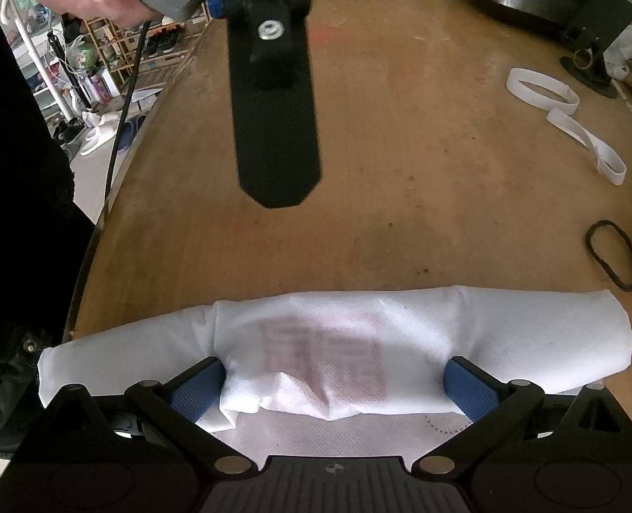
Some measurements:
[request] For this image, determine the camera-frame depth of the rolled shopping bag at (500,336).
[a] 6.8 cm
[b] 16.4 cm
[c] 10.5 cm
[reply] c
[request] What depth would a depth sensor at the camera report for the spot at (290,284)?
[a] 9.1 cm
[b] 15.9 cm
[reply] b
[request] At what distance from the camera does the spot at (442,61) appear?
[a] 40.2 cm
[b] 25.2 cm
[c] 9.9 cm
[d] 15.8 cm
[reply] b
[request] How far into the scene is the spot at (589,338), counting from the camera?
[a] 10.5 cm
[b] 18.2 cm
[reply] a
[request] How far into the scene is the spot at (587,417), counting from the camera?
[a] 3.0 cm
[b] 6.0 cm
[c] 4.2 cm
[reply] b
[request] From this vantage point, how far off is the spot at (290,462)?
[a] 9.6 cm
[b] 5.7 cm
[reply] b
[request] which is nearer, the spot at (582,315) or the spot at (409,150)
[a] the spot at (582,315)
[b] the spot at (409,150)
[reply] a
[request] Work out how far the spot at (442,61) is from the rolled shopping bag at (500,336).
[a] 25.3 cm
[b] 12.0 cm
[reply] a
